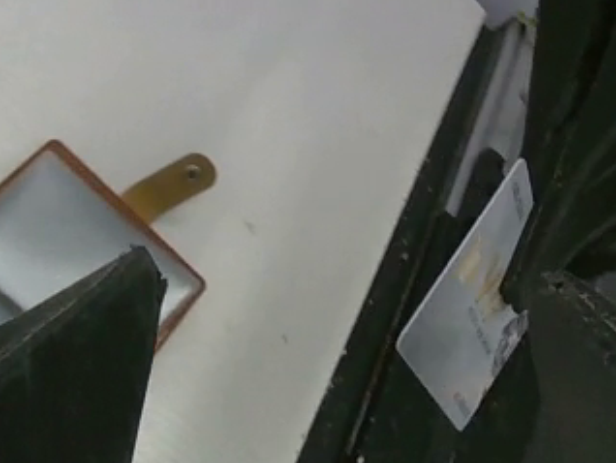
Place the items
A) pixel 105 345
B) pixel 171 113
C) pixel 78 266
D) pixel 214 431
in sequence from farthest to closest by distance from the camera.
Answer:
pixel 171 113 > pixel 214 431 > pixel 78 266 > pixel 105 345

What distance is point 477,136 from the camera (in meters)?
0.62

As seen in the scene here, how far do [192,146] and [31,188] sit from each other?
0.12 m

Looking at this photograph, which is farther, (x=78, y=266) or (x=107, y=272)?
(x=78, y=266)

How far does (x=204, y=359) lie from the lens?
39.4 centimetres

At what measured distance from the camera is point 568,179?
0.19 m

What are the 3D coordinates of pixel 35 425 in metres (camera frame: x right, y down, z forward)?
(-0.035, 0.025, 0.104)

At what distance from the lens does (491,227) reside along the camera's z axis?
7.41 inches

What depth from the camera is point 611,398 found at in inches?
3.93

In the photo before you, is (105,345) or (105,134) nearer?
(105,345)

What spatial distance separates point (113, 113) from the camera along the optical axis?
415 mm

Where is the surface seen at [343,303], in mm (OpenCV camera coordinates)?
(22, 43, 465)

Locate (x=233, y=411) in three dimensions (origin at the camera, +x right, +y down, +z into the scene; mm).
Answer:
(-37, 91, 392)

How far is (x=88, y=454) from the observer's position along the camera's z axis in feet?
0.40

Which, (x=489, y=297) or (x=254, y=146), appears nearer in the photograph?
(x=489, y=297)

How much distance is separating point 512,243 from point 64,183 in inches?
8.42

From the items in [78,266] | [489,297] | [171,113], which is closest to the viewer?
[489,297]

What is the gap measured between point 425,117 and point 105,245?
31.4 centimetres

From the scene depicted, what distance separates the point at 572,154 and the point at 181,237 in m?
0.26

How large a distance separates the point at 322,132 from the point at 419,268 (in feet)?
0.37

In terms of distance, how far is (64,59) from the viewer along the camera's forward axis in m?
0.41

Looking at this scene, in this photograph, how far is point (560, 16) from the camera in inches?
7.20

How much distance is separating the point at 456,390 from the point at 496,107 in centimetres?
48.7
